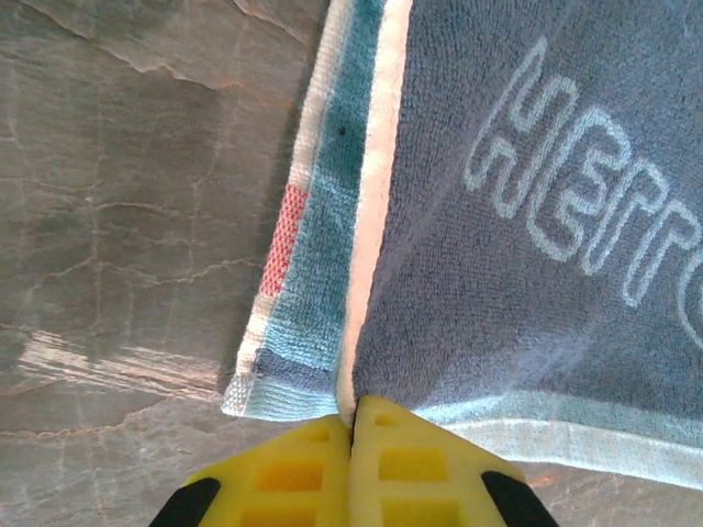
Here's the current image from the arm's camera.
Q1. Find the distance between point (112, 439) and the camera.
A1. 11.8 cm.

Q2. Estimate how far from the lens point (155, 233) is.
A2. 10.7 cm.

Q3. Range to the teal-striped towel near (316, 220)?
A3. 12.0 cm.

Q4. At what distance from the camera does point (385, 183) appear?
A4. 11.9 cm.

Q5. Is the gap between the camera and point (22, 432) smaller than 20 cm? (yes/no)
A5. Yes.

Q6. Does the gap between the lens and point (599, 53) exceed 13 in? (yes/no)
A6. No.

